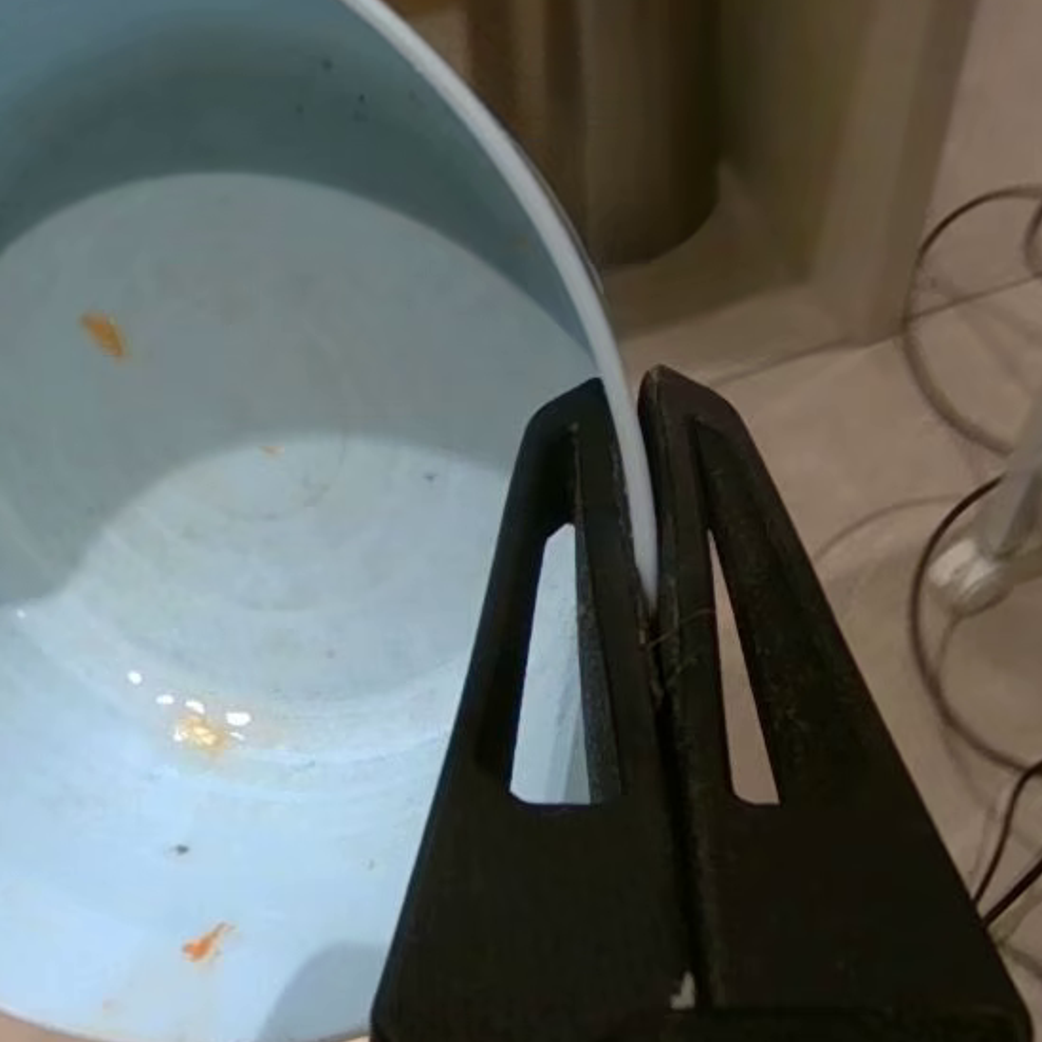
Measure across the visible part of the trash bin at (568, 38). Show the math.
True size ≈ 19.6 cm
Edge pixels: (469, 38), (716, 38)
Apparent size = 716 - 469 = 247 px
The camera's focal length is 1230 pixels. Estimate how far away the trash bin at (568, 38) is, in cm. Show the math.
Distance from the camera = focal length * true size / apparent size = 1230 * 19.6 / 247 = 97.6 cm
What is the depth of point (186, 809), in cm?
16.5
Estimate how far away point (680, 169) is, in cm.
104.4
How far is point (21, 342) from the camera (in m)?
0.160
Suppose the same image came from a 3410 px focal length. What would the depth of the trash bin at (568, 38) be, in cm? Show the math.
Distance from the camera = focal length * true size / apparent size = 3410 * 19.6 / 247 = 270.6 cm
